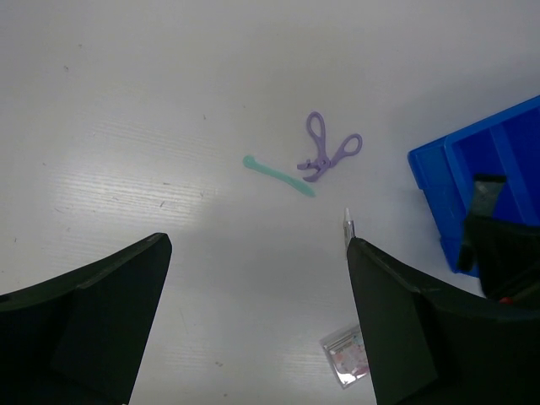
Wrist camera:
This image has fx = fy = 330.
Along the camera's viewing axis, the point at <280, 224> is 431 mm out.
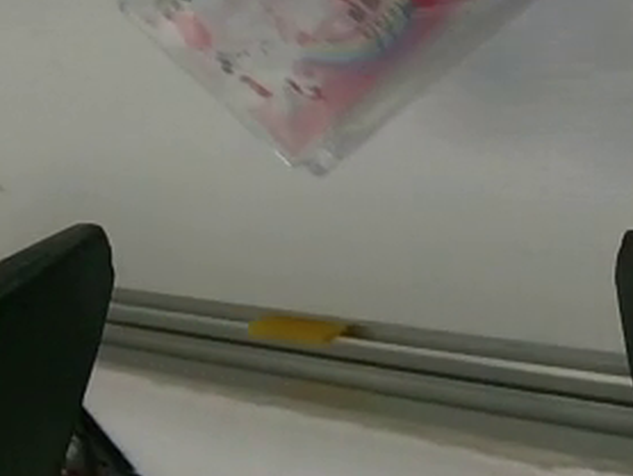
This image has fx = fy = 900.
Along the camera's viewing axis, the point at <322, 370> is 315 mm out.
